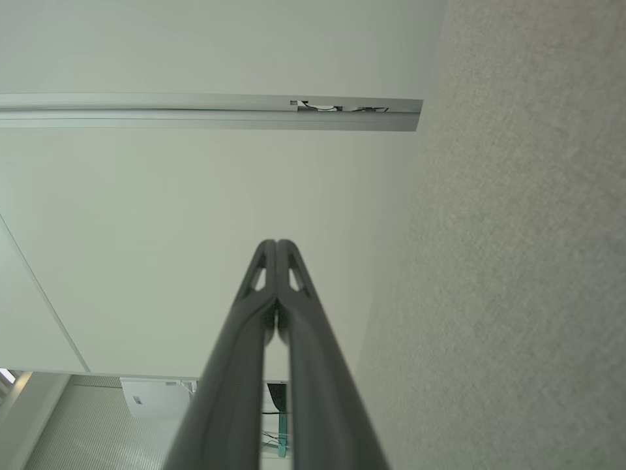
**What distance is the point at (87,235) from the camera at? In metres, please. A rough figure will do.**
0.79 metres.

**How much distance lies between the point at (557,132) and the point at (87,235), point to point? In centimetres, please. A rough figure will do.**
95 centimetres.

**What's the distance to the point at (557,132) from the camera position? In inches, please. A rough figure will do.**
7 inches.

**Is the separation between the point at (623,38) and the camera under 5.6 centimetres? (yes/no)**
No.

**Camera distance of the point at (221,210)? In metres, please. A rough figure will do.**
0.76 metres.

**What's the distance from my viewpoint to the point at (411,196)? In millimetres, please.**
372 millimetres.

